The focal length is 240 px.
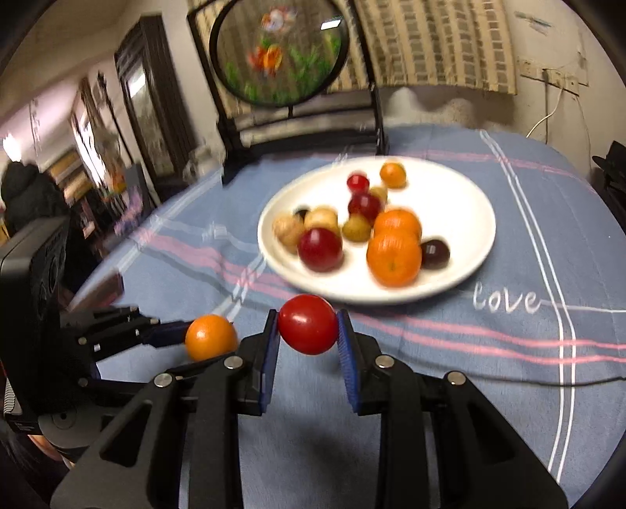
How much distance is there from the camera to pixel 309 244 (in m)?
0.206

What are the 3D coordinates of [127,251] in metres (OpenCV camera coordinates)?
(-0.369, -0.008, 0.386)

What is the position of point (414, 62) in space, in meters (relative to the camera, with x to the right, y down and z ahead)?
(0.390, -0.717, 0.616)

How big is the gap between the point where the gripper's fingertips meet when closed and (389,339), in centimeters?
6.9

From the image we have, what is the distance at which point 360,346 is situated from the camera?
90 mm

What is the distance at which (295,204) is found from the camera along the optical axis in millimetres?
313

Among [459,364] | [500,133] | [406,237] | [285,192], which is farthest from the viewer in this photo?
[500,133]

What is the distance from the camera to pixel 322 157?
0.466 metres

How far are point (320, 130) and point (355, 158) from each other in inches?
3.59

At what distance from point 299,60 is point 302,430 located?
51.9 centimetres

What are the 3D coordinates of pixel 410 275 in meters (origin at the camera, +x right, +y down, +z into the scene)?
(0.075, 0.015, 0.170)

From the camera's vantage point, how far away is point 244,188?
0.442m

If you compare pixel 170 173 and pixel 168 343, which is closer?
pixel 168 343

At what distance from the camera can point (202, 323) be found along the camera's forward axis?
0.147m

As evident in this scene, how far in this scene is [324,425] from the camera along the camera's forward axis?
12.9cm

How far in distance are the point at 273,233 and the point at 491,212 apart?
0.222m

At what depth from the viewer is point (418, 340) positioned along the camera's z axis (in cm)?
15.6

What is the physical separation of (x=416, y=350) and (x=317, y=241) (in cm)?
11.8

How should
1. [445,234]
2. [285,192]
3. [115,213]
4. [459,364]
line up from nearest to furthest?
[459,364]
[445,234]
[285,192]
[115,213]

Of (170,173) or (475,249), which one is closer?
(475,249)

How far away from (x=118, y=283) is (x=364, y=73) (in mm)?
1000

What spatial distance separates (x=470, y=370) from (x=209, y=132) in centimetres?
171.7

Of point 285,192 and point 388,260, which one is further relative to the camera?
point 285,192

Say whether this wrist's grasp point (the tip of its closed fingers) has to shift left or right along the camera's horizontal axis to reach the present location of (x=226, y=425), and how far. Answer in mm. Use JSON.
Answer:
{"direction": "left", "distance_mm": 23}

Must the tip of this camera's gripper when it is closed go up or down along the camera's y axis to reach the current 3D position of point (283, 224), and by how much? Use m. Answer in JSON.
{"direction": "up", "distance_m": 0.066}

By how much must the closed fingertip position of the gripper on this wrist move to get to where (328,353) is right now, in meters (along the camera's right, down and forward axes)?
(0.012, 0.035, 0.038)

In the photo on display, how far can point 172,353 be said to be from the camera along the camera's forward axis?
0.642 feet
